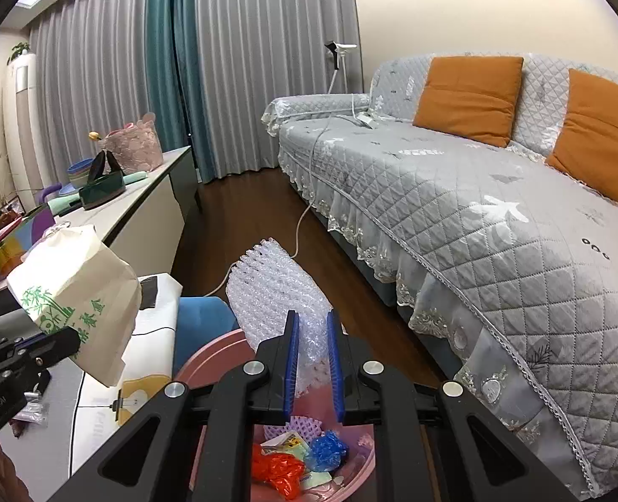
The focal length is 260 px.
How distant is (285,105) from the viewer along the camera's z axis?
4.734 feet

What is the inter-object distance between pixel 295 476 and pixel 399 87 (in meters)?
1.747

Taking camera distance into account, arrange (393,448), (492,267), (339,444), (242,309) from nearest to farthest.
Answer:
(393,448), (242,309), (492,267), (339,444)

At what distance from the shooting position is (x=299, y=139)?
104.3 centimetres

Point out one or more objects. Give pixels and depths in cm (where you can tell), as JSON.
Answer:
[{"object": "white cable", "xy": [297, 231]}, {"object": "grey quilted sofa", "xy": [481, 216], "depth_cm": 28.7}, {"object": "pink bin", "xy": [355, 482]}]

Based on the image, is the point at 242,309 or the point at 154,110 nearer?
the point at 242,309

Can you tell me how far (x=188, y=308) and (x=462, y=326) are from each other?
0.443 metres

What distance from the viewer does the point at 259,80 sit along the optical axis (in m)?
1.746

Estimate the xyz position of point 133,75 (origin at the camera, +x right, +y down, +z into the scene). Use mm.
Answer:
(-1410, -1415, 1350)

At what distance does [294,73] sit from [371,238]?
1.909 meters

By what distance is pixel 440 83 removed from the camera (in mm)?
845

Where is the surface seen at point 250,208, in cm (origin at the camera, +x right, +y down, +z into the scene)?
(-33.3, -24.1, 142.9)

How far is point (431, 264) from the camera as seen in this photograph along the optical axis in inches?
15.88

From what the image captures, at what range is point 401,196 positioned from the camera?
45.2cm

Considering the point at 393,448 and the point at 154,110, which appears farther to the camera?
the point at 154,110

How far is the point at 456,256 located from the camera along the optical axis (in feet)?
1.116

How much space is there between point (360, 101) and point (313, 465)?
1873 mm

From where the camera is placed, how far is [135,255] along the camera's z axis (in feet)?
1.442
